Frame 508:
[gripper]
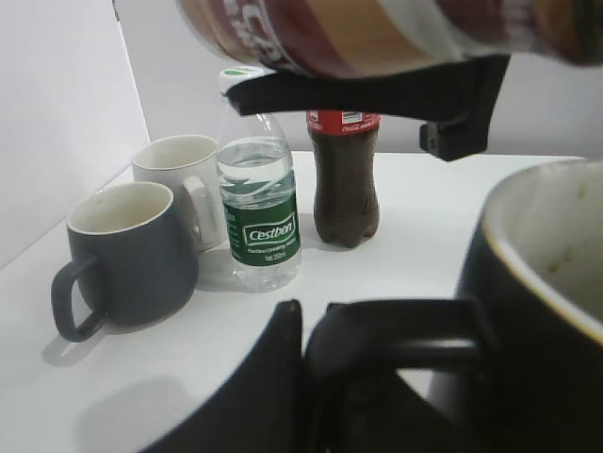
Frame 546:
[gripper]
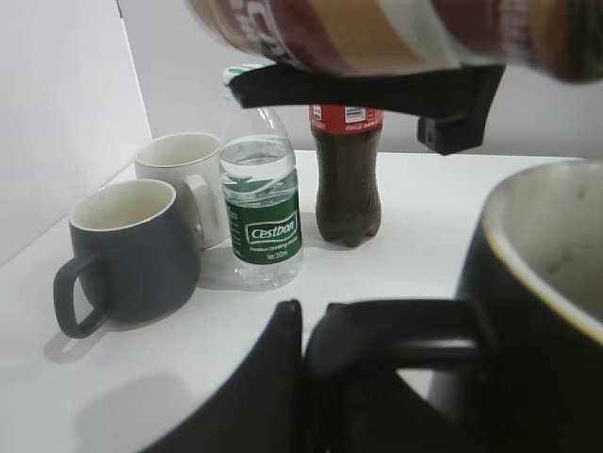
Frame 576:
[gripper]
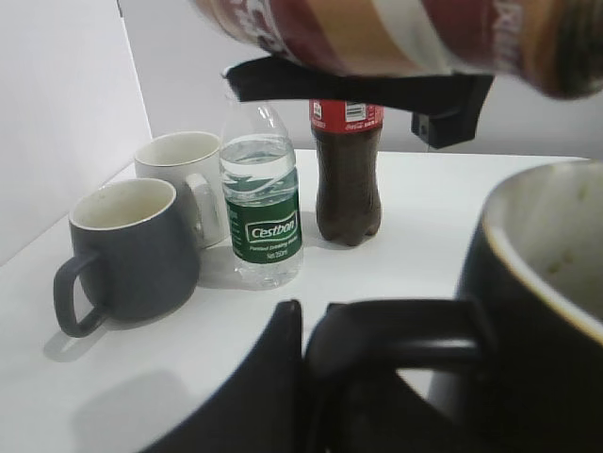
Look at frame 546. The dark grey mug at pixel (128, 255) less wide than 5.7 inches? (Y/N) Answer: Y
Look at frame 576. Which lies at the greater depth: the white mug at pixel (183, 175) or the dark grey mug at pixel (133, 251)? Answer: The white mug, I'd say.
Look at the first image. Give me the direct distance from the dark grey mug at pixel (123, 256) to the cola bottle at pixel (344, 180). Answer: Around 7.4 inches.
